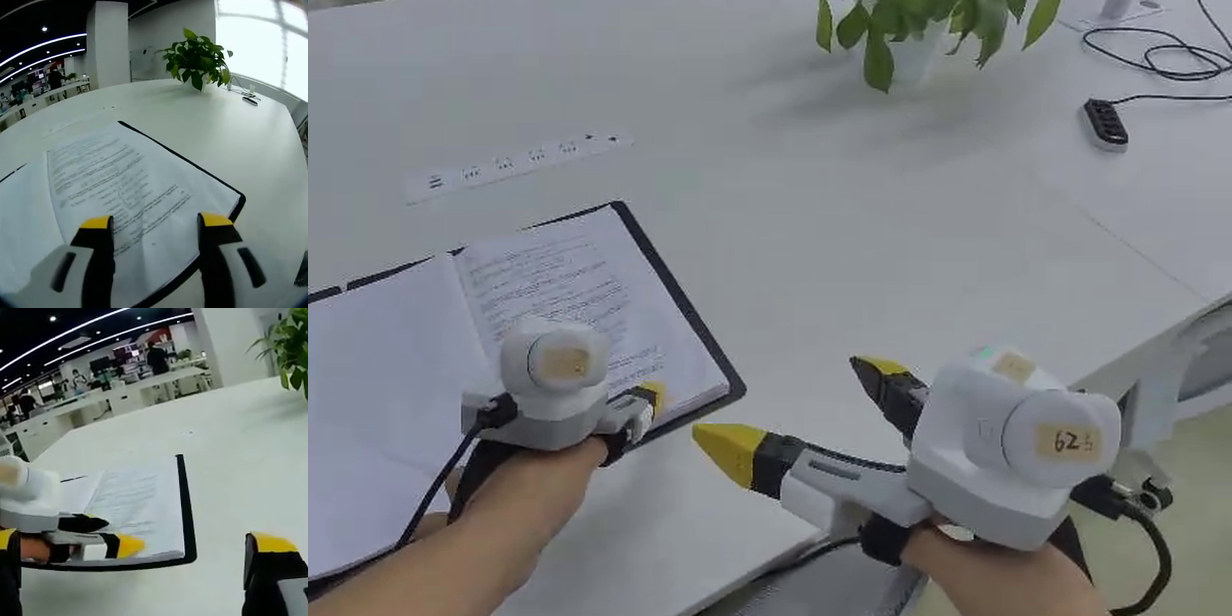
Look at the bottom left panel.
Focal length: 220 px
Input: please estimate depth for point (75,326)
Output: 414.0 cm or so.
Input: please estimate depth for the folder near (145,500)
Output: 38.2 cm or so.
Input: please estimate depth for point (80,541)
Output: 22.3 cm or so.
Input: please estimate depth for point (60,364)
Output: 487.8 cm or so.
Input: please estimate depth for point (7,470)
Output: 16.4 cm or so.
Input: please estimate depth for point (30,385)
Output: 477.4 cm or so.
